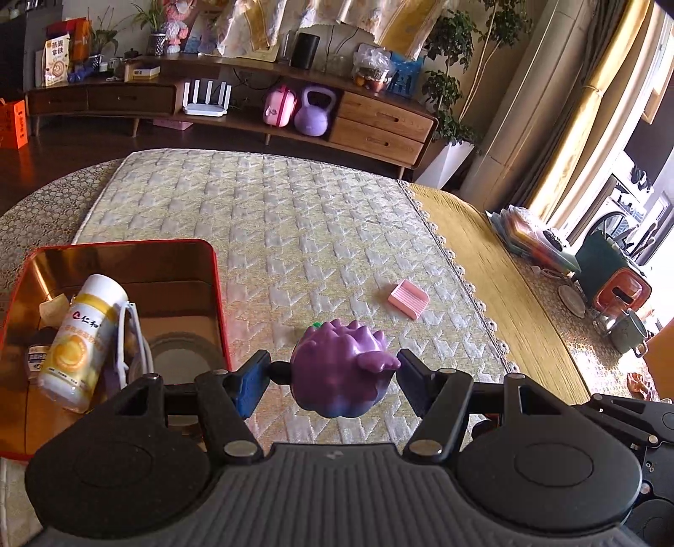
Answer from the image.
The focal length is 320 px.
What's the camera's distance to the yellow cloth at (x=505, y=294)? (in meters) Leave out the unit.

0.450

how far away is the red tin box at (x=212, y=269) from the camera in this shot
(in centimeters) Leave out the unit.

24.8

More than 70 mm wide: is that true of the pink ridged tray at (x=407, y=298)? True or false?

False.

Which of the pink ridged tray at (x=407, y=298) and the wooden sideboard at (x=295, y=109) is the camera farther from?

wooden sideboard

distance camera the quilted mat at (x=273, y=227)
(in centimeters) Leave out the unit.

39.0

